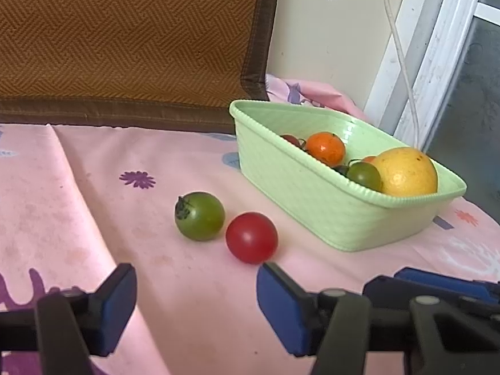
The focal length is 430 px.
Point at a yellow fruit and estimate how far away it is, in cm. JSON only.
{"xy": [406, 171], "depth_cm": 29.5}
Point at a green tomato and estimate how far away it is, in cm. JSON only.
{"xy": [197, 213], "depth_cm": 23.9}
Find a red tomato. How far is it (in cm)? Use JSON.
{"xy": [250, 236], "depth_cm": 23.2}
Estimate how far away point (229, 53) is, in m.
0.502
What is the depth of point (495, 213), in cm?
50.5
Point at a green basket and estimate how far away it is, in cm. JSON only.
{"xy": [349, 215], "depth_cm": 25.8}
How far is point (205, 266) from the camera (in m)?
0.229
